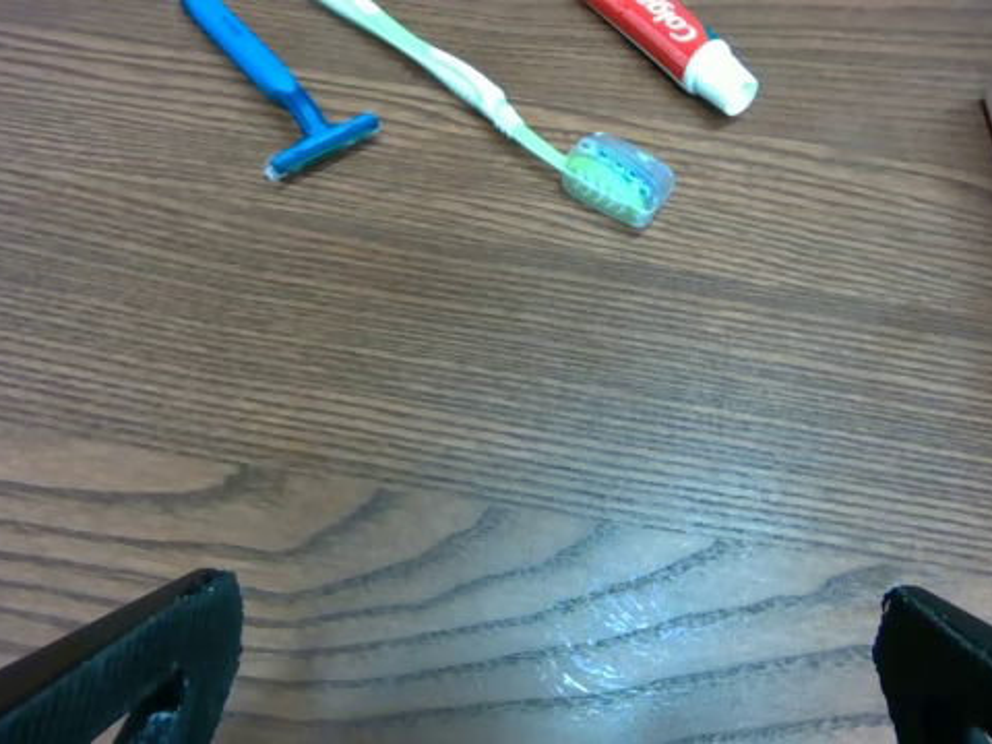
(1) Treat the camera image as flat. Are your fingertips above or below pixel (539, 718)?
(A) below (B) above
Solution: (B)
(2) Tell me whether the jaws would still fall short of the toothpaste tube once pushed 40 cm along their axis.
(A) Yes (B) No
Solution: (B)
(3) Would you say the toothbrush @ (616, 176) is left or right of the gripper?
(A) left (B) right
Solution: (B)
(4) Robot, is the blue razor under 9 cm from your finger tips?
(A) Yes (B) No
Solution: (B)
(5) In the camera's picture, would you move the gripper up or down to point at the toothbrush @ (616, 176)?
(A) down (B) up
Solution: (B)
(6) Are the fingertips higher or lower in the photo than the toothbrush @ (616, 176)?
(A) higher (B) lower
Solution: (B)
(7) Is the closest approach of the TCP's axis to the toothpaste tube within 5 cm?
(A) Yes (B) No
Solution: (B)
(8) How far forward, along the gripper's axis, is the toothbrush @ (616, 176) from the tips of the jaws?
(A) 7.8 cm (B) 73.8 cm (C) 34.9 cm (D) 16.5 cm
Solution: (D)
